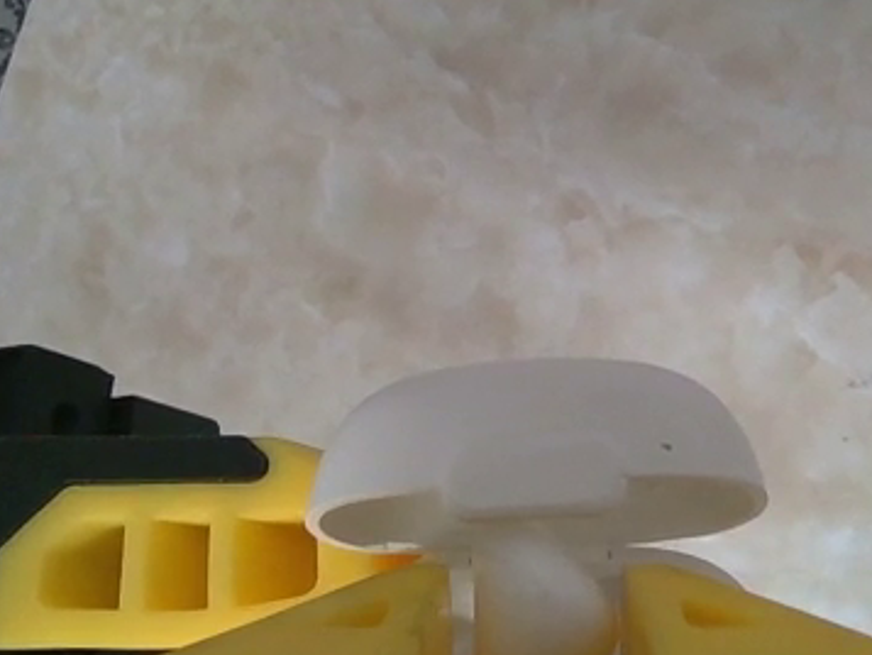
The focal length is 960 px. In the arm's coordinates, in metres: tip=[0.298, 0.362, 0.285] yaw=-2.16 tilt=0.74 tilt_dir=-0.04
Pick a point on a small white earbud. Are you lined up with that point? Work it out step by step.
Small white earbud: pixel (533, 612)
Spot straight below the gripper: (536, 610)
Error right in the picture ≈ 0.002 m
Error up in the picture ≈ 0.000 m
Picture right, in the arm's axes = (cos(yaw), sin(yaw)) = (cos(-2.16), sin(-2.16)) = (-0.556, -0.831)
Picture up, in the arm's axes = (-sin(yaw), cos(yaw)) = (0.831, -0.556)
Move = error right * picture right + error up * picture up = 0.002 * (-0.556, -0.831) + 0.000 * (0.831, -0.556) = (-0.001, -0.002) m
Target = tip + move = (0.298, 0.362) + (-0.001, -0.002) = (0.297, 0.360) m
Length of the move = sqrt((-0.001)^2 + (-0.002)^2) = 0.002 m
Lined up (within 0.02 m)? 0.002 < 0.02, so yes
